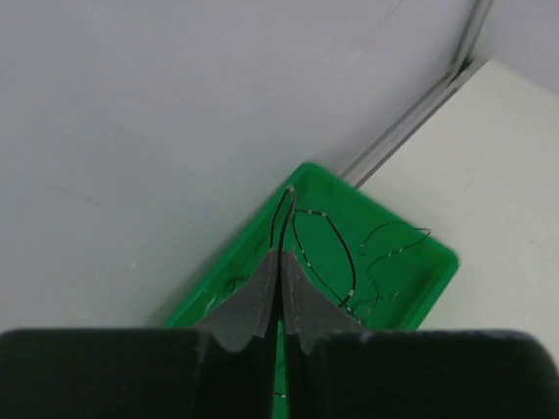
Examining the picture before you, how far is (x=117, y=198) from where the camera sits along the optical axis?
0.339m

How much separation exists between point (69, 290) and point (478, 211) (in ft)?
1.761

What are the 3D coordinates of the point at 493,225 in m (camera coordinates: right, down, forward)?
(0.310, 0.023, 0.549)

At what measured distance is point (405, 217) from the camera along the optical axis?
0.572 metres

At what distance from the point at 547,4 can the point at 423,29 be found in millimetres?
171

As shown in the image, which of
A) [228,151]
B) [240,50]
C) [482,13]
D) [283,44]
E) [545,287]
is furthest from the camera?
[482,13]

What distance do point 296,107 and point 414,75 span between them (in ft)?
0.994

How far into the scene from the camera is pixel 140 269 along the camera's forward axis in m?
0.434

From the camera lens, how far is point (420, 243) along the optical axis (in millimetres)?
500

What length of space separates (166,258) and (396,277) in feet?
1.010

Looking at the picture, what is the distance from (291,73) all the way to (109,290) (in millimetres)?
304

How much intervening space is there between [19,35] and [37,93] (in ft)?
0.116

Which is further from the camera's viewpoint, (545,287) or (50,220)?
(545,287)

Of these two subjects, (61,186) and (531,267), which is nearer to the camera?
(61,186)

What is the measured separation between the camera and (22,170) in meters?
0.260

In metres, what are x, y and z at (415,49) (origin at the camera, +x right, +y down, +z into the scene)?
(0.208, -0.245, 0.588)

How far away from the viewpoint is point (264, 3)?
320mm

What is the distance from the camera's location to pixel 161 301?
516mm

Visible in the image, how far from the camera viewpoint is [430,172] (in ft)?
1.957

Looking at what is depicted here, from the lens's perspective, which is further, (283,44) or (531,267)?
(531,267)

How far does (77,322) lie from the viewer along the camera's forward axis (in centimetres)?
41.0

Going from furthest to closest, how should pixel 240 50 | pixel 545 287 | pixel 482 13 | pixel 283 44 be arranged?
1. pixel 482 13
2. pixel 545 287
3. pixel 283 44
4. pixel 240 50

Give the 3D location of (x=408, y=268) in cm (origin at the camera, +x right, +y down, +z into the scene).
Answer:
(18.0, 8.2, 53.4)
